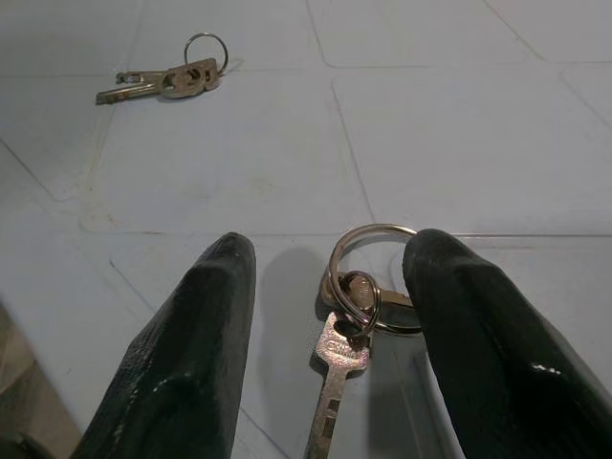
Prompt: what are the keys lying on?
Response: a flat, whitish surface

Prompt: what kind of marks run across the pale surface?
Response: thin dark lines

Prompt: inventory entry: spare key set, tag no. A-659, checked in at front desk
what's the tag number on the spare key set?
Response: the spare key set's tag number is A-659.

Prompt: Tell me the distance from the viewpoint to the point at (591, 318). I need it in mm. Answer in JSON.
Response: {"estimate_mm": 110}

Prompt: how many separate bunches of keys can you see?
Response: there are two bunches of keys.

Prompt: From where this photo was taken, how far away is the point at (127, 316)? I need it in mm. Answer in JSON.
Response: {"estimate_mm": 111}

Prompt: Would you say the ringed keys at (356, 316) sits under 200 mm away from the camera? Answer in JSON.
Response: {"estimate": true}

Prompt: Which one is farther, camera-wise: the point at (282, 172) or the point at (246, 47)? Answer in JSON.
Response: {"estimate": "point at (246, 47)"}

